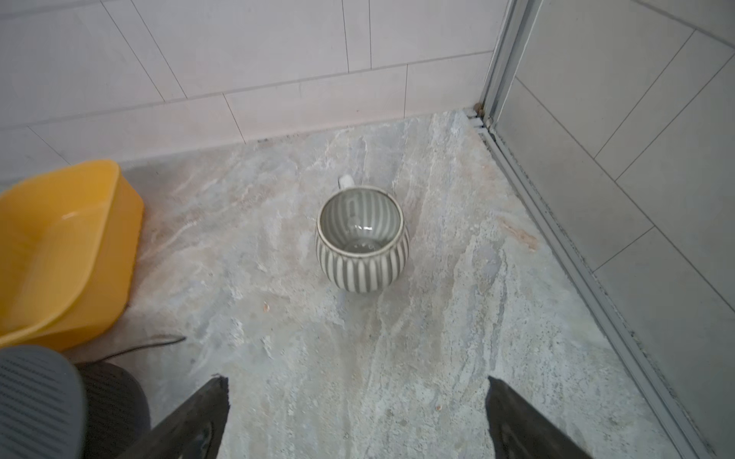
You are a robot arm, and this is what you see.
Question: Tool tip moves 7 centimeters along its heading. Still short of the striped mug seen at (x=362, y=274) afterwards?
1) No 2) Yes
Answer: 2) Yes

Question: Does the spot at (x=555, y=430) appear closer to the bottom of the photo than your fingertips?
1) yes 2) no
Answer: 1) yes

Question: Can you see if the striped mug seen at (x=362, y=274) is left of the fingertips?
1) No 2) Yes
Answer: 1) No

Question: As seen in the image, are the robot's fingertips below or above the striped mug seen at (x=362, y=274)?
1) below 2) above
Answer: 1) below

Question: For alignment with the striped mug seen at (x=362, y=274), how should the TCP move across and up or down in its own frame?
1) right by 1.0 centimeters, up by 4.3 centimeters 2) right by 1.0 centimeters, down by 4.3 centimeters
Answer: 2) right by 1.0 centimeters, down by 4.3 centimeters

